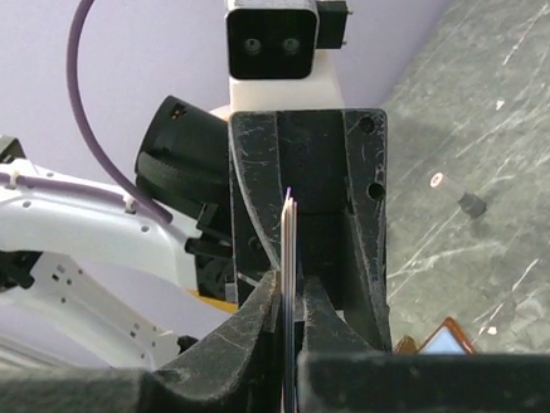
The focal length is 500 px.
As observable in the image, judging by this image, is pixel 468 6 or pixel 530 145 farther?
pixel 468 6

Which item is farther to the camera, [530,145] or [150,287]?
[150,287]

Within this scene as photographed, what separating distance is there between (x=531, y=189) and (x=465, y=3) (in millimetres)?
448

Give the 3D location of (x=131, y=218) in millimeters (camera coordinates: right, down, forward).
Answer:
(-107, 9, 381)

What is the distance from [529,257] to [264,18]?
26.7 cm

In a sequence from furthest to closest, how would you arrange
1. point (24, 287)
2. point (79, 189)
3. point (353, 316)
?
point (24, 287) → point (79, 189) → point (353, 316)

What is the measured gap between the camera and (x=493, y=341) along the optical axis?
0.348 meters

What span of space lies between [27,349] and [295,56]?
33.46 inches

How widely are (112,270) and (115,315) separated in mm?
360

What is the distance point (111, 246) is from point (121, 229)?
0.021 m

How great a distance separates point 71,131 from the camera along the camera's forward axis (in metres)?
0.797

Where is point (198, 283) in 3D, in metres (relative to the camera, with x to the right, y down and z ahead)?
(-0.058, 0.059, 0.381)

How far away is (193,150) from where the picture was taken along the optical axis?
31.2cm

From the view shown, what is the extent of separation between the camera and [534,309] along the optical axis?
33.1 cm

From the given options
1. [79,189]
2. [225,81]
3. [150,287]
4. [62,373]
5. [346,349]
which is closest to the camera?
[62,373]

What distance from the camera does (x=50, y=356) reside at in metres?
0.900

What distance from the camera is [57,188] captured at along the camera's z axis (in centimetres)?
40.3

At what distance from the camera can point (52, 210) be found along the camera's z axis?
15.23 inches

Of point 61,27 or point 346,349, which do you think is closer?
point 346,349

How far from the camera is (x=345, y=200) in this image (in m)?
0.237

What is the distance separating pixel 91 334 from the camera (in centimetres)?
52.0

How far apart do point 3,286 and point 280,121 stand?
351mm

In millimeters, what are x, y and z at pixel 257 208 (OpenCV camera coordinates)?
(-7, 1, 213)
